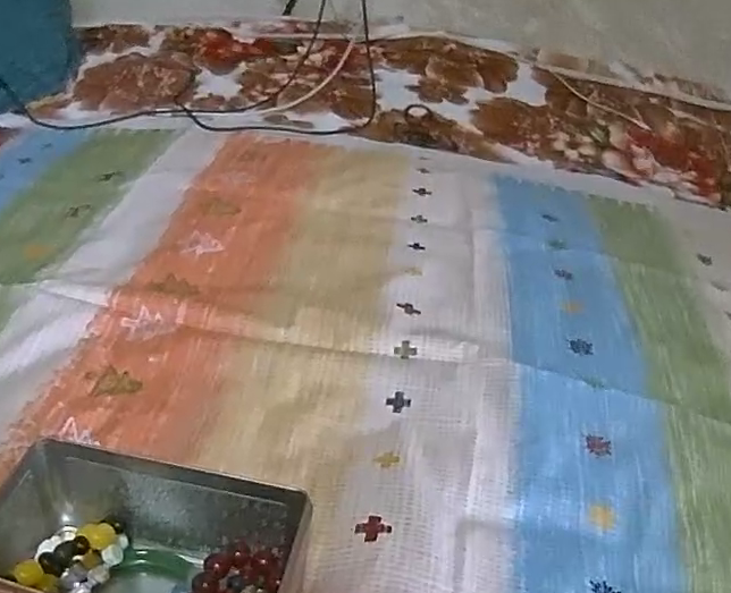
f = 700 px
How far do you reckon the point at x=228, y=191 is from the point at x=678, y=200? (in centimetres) ~57.4 centimetres
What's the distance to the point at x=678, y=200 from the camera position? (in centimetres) ~85.4 centimetres
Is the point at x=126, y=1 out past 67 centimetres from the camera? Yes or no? yes
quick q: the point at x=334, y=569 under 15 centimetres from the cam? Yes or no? no
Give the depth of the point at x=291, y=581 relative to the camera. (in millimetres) ~265 millimetres
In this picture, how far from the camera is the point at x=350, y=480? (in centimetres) ~39.7 centimetres
